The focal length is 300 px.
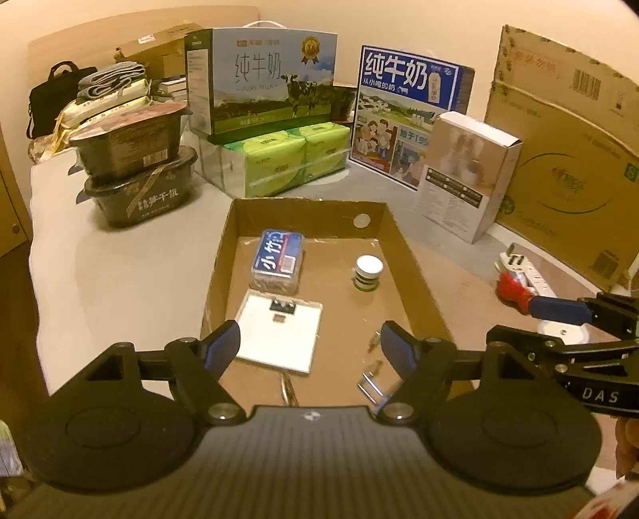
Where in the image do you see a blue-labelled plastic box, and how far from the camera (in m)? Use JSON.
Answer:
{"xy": [278, 260], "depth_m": 0.343}

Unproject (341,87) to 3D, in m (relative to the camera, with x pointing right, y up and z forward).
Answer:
(0.066, 0.371, 0.596)

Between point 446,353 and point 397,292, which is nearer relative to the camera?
point 446,353

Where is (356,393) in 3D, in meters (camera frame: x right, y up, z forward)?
(0.042, -0.132, 0.254)

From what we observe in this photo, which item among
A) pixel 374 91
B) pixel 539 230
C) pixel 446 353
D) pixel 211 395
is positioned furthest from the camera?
pixel 374 91

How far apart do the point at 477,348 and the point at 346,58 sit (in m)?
1.375

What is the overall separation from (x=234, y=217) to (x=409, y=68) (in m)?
0.426

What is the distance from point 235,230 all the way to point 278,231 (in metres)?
0.057

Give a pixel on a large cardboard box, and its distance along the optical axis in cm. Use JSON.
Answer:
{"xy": [559, 159], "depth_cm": 37.2}

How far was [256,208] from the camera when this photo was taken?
0.392 m

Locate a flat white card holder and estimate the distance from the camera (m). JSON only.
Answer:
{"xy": [279, 335], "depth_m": 0.294}

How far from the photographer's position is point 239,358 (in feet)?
0.883

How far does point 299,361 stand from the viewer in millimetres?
270

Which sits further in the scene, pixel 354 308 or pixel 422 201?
pixel 422 201

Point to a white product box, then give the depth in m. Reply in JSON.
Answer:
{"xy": [467, 176], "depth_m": 0.413}

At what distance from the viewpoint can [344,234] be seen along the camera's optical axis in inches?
17.00

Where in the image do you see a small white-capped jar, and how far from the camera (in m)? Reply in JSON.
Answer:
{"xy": [368, 273], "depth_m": 0.338}

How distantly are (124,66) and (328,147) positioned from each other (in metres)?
0.873

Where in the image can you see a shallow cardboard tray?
[223,255]

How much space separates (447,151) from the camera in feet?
1.389

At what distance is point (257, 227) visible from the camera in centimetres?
41.0

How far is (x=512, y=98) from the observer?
0.392 metres

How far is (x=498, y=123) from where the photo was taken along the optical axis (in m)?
0.438
